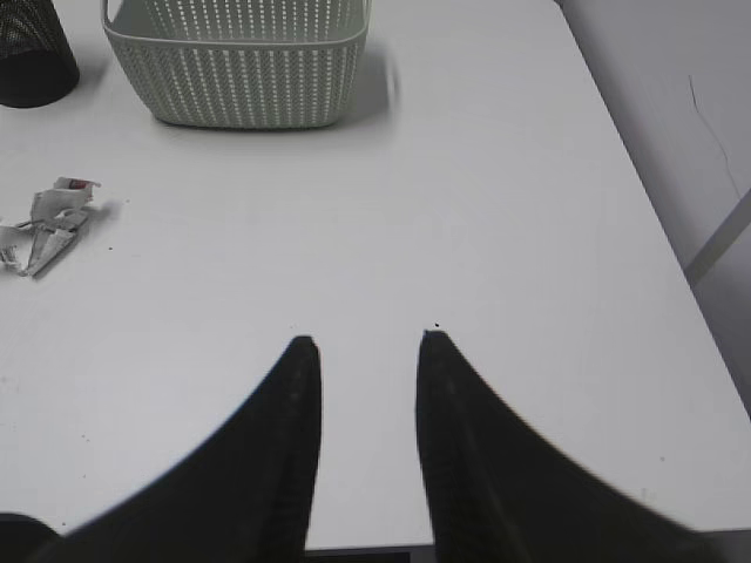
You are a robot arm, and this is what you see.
hand move to the basket near 209,63: Left: 11.6 cm, up: 2.7 cm and forward: 36.1 cm.
